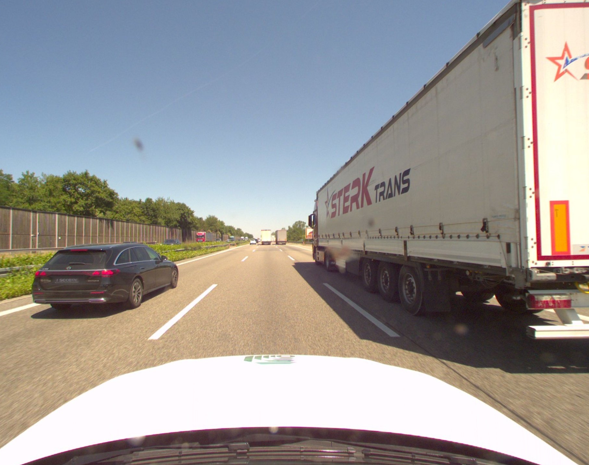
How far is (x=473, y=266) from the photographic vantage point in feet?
14.2

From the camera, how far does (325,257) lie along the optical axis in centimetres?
1525

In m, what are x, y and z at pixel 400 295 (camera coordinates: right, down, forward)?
(2.21, 1.32, 6.86)

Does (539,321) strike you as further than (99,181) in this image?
No

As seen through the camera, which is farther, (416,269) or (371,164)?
(371,164)

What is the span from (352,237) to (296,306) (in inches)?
152

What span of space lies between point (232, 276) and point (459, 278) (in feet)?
30.4

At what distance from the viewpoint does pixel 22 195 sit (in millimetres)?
38431

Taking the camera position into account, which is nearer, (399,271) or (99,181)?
(399,271)

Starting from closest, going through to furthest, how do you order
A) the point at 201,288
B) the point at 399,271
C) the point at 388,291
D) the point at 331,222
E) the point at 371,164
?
the point at 399,271, the point at 388,291, the point at 371,164, the point at 201,288, the point at 331,222

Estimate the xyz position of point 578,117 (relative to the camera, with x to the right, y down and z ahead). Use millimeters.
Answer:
(2396, -962, 2926)

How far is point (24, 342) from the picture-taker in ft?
14.4

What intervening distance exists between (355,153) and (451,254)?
17.5 feet

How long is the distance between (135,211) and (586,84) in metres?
76.6

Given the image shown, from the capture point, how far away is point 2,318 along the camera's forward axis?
143 inches

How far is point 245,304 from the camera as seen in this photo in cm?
720

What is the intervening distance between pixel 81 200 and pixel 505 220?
207 ft

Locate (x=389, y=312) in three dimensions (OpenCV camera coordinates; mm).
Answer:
(1891, 1602, 6533)

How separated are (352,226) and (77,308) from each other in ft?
25.1

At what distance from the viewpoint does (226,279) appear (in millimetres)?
11806

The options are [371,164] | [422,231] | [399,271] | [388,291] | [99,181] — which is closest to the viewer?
[422,231]

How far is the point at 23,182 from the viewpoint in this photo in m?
38.5

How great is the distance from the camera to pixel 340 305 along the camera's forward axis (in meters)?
7.22
